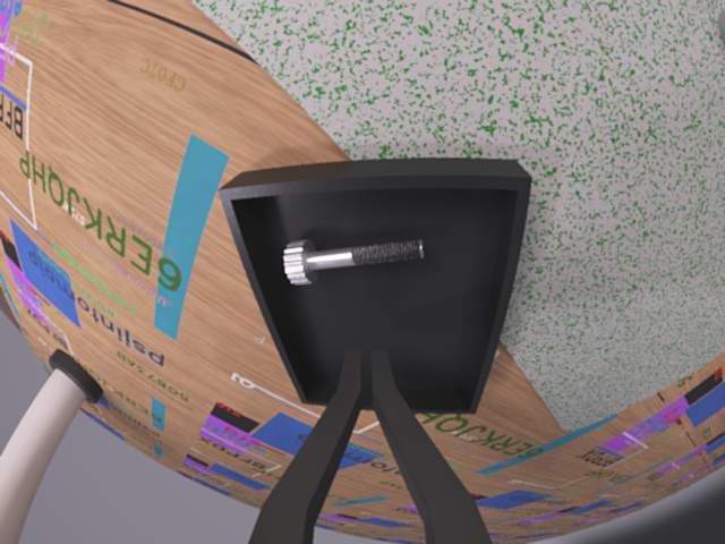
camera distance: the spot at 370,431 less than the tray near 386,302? nope
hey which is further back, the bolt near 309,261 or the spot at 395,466 The spot at 395,466 sits farther back.
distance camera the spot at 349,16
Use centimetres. Looks like 6.5 centimetres.
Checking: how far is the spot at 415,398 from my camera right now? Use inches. It's about 5.7 inches away.
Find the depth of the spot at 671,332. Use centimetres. Somewhere near 10.8 centimetres.
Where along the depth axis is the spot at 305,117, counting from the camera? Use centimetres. The depth is 8.6 centimetres.
